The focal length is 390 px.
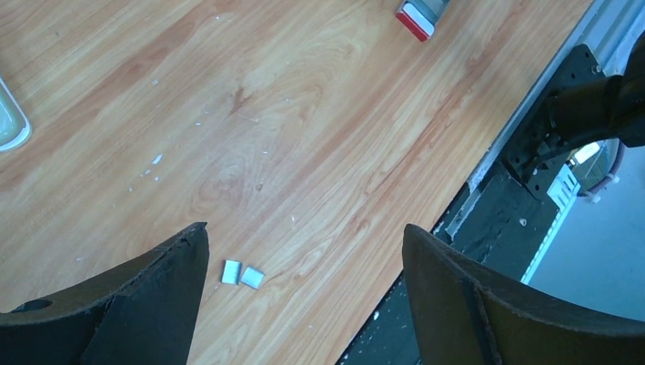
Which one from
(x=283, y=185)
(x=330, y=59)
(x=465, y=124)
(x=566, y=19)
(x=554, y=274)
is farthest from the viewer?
(x=566, y=19)

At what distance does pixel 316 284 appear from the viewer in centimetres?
31.6

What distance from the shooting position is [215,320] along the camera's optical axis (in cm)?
28.0

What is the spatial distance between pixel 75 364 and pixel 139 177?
0.22 m

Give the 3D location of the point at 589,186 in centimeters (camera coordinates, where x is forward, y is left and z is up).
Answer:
(47.2, -31.5, -0.4)

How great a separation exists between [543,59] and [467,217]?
0.22 m

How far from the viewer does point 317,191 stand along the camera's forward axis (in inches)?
12.63

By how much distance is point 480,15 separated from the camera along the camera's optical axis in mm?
414

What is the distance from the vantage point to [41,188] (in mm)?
237

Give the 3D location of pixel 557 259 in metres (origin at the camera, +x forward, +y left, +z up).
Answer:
(0.441, -0.259, -0.086)

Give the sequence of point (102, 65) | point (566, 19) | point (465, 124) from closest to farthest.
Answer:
point (102, 65) → point (465, 124) → point (566, 19)

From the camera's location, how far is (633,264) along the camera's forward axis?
50.6 cm

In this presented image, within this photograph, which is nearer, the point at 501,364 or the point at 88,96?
the point at 501,364

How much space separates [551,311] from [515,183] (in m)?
0.38

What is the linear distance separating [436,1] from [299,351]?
1.122 feet

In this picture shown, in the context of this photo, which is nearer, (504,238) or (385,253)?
(385,253)

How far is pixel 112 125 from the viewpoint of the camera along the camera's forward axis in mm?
257

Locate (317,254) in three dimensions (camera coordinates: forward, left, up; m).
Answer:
(0.318, 0.004, -0.058)

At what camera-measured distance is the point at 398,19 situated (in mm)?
366

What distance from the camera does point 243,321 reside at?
28.9cm

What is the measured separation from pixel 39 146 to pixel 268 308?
19.0cm

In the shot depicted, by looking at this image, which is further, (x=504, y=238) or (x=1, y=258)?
(x=504, y=238)

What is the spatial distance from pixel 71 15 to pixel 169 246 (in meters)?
0.22
